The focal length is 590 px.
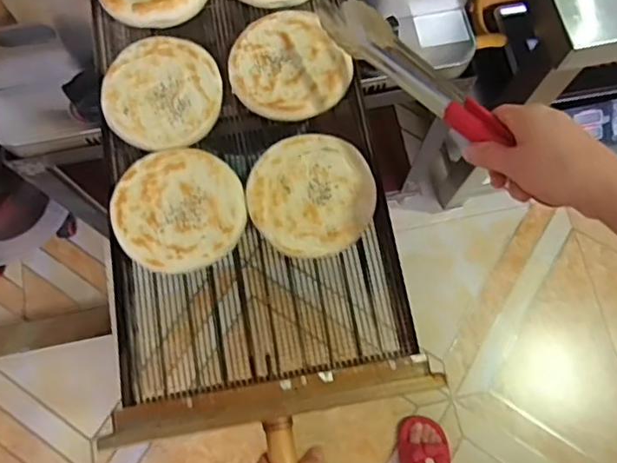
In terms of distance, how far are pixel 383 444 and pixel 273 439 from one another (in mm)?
842

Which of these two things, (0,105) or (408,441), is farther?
(408,441)

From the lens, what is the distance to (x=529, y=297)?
1.377 metres

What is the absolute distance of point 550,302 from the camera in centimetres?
137.3

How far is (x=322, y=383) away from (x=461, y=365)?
89.3 cm

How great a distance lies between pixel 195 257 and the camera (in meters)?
0.570

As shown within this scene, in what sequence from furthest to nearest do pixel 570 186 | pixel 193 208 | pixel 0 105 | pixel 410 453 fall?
pixel 410 453 → pixel 0 105 → pixel 193 208 → pixel 570 186

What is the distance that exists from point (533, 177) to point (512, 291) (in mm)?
1020

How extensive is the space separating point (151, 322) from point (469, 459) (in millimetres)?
947

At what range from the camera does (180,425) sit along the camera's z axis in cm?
50.6

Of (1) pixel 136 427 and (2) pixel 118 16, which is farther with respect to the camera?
(2) pixel 118 16

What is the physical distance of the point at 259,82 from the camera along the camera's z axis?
0.604 m

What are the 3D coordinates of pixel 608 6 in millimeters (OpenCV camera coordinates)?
(866, -648, 1649)

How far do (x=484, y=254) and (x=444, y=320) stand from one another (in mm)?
184

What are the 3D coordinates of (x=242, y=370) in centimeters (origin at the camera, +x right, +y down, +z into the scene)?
(-6.3, 13.3, 57.6)

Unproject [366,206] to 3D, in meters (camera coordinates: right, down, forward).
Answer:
(0.058, -0.025, 0.585)

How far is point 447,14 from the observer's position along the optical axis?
0.789 meters

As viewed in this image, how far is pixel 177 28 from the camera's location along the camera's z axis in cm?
63.9

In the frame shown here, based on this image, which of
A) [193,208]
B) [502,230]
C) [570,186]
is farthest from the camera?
[502,230]

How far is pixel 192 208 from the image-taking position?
22.89 inches

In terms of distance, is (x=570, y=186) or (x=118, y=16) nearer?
(x=570, y=186)

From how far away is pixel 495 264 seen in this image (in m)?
1.382

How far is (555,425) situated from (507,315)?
249 millimetres
